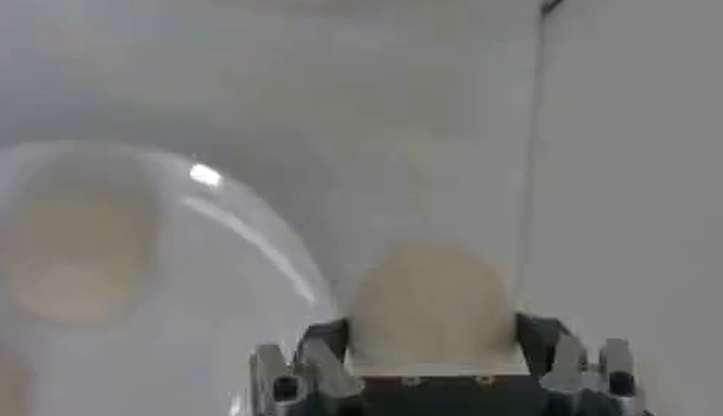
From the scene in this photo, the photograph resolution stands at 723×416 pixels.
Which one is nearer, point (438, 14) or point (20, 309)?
point (20, 309)

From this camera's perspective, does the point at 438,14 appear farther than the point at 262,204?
Yes

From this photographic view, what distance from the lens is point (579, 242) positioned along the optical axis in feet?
1.435

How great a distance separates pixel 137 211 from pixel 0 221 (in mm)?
69

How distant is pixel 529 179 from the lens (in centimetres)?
46.1

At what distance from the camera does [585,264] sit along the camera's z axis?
16.95 inches

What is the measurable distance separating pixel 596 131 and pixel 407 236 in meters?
0.200

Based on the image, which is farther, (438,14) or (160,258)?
(438,14)

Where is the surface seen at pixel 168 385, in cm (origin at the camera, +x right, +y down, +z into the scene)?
(-12.3, 11.4, 33.7)

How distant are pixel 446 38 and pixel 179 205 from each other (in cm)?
25.6

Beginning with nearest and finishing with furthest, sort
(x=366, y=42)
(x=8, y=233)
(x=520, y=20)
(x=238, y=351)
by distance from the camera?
1. (x=8, y=233)
2. (x=238, y=351)
3. (x=366, y=42)
4. (x=520, y=20)

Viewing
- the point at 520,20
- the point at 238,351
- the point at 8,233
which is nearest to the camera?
the point at 8,233

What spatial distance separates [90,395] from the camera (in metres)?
0.322

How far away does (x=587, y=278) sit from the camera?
1.404ft

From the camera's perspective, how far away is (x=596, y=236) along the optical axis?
0.428 metres

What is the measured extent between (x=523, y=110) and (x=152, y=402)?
0.377 m

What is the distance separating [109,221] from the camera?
0.327m

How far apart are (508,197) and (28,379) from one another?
0.372m

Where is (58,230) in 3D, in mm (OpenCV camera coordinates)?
(-179, 13, 317)

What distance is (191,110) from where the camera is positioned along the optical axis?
35.2 cm

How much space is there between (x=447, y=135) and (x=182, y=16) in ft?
0.716

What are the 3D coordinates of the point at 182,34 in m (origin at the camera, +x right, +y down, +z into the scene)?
(-0.119, -0.116, 0.352)

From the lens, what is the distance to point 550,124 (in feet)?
1.545
